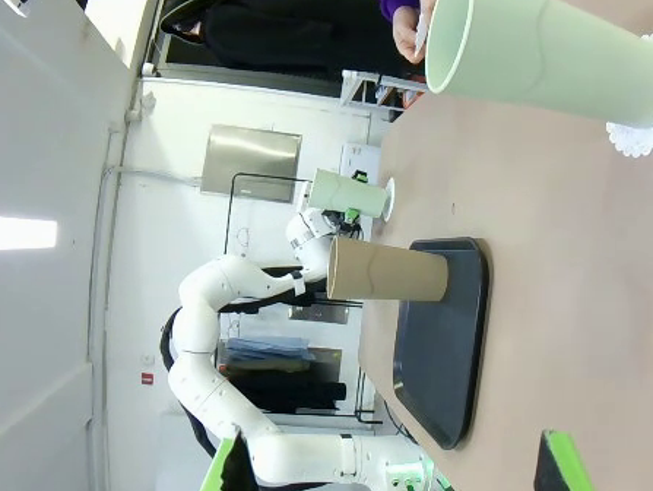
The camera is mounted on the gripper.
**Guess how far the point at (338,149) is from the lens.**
Approximately 469.7 cm

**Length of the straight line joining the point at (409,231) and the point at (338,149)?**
Approximately 384.2 cm

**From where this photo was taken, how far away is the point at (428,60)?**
Approximately 35.1 cm

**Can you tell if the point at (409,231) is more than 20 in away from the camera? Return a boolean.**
True

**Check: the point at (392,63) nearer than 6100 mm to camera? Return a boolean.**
True

